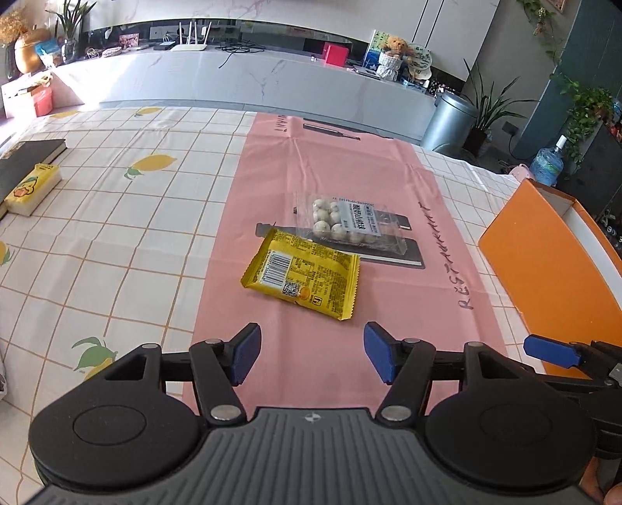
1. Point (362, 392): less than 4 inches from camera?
no
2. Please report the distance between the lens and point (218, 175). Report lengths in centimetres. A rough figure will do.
roughly 31 centimetres
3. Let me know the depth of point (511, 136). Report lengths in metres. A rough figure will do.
roughly 1.84 metres
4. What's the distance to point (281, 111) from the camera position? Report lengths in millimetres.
roughly 1458 millimetres
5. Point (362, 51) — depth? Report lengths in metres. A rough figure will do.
roughly 1.45 metres
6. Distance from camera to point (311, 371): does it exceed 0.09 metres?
yes
